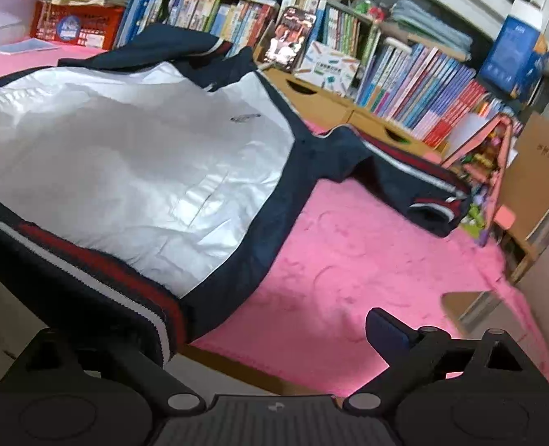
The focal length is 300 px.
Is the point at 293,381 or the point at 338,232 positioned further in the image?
the point at 338,232

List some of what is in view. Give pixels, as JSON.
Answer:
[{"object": "jacket", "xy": [125, 140]}]

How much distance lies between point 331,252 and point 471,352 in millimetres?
200

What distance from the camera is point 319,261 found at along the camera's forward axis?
251 millimetres

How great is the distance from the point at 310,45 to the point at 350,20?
140mm

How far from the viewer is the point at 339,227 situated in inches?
12.34

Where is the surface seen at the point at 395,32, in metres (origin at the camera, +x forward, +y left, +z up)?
(0.576, -0.275, 0.441)

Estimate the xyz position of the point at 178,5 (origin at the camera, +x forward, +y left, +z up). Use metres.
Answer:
(0.588, 0.229, 0.526)

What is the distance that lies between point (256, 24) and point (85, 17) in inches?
18.20

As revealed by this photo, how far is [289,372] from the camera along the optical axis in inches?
6.19

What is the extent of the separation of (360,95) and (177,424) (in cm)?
70.4

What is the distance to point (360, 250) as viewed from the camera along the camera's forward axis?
0.294 meters

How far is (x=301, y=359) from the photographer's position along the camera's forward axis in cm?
16.6

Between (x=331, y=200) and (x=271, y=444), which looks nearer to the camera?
(x=271, y=444)

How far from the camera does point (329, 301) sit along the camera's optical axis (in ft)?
0.710

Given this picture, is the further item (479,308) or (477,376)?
(479,308)

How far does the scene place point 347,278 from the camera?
24.8cm

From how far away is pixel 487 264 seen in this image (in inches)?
16.70
